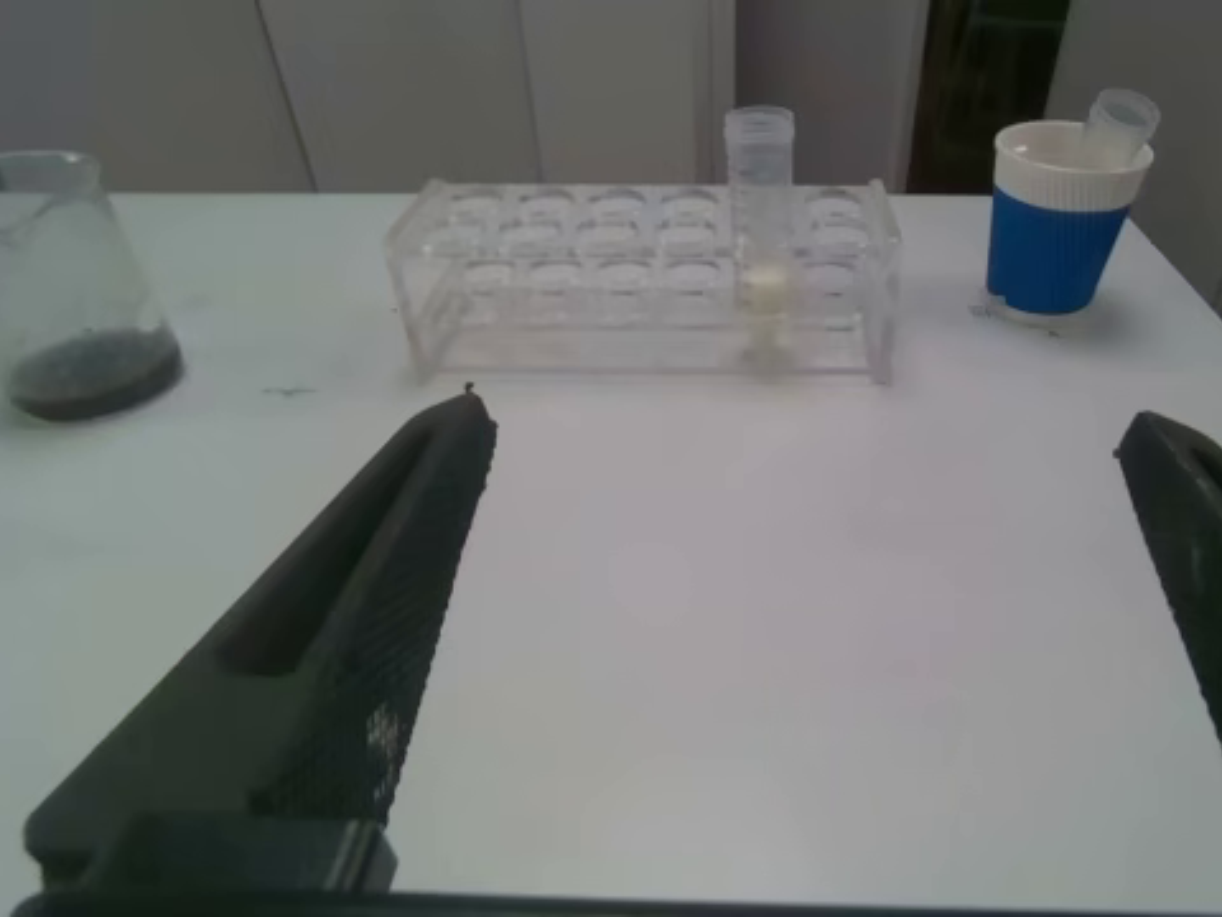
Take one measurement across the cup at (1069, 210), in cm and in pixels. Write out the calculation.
Actual size: about 10.6 cm
Edge pixels: (1062, 319), (1076, 123)
Size in the image = sqrt((1076 - 1062)^2 + (319 - 123)^2) = 196 px
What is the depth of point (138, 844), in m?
0.061
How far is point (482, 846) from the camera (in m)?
0.236
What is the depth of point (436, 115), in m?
1.322
